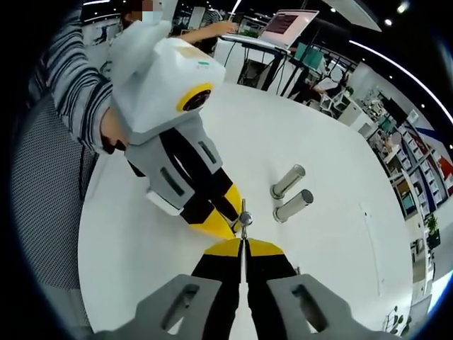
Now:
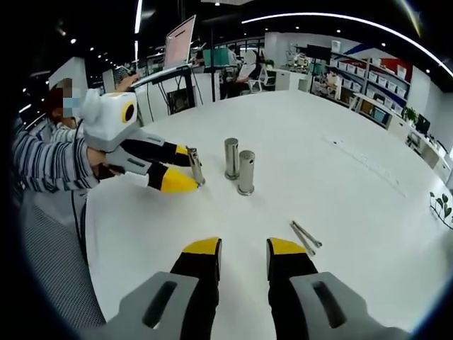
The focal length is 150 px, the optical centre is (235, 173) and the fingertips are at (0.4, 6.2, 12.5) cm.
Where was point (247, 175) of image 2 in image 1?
[292, 209]
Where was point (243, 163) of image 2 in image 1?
[300, 202]
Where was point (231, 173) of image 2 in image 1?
[277, 191]
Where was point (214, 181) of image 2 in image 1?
[255, 188]
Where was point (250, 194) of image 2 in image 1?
[281, 222]
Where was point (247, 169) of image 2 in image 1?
[297, 206]
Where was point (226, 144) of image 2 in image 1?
[292, 170]
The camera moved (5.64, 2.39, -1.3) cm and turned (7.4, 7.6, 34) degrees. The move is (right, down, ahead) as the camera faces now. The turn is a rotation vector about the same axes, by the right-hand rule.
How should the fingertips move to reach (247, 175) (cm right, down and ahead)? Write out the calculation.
In image 1: (292, 209)
Lens distortion: too large to triangulate
Estimated depth ≈ 19.7 cm
Right of the camera = (x − centre x) × depth / focal length = (247 − 235) × 19.7 / 150 = 1.6 cm
Down from the camera = (y − centre y) × depth / focal length = (175 − 173) × 19.7 / 150 = 0.3 cm
From the fingertips = (right, down, depth) − fingertips = (1.6, 0.3, 19.7) − (0.4, 6.2, 12.5) = (1.2, -5.9, 7.2) cm
Between the fingers? no
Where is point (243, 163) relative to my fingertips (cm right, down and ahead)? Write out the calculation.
In image 1: (300, 202)
Lens distortion: too large to triangulate
Estimated depth ≈ 18.6 cm
Right of the camera = (x − centre x) × depth / focal length = (243 − 235) × 18.6 / 150 = 1.0 cm
Down from the camera = (y − centre y) × depth / focal length = (163 − 173) × 18.6 / 150 = -1.2 cm
From the fingertips = (right, down, depth) − fingertips = (1.0, -1.2, 18.6) − (0.4, 6.2, 12.5) = (0.6, -7.4, 6.1) cm
Between the fingers? no
